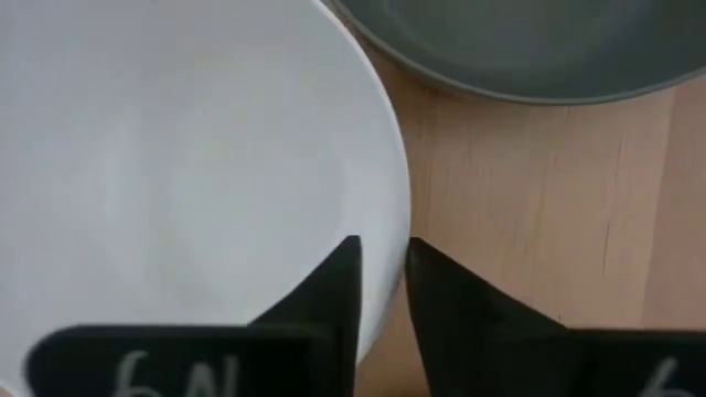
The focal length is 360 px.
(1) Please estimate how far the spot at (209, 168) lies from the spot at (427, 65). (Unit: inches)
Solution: ~4.2 in
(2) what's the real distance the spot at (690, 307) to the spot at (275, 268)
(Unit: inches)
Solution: ~7.1 in
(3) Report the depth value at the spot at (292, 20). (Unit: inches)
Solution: ~4.7 in
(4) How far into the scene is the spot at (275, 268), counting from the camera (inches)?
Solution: ~6.3 in
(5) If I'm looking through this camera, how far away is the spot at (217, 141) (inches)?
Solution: ~6.2 in
